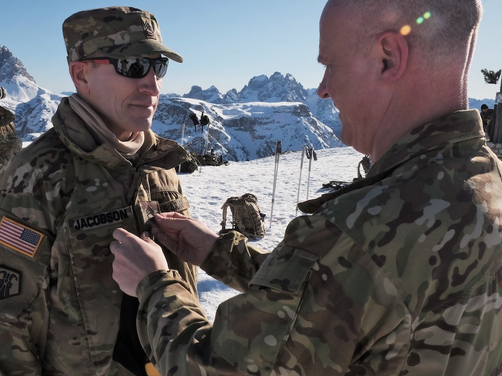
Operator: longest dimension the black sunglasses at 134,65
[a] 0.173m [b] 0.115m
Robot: a
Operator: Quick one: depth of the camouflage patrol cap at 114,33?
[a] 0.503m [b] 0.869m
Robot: b
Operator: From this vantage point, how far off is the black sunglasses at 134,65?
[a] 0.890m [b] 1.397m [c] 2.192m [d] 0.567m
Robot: a
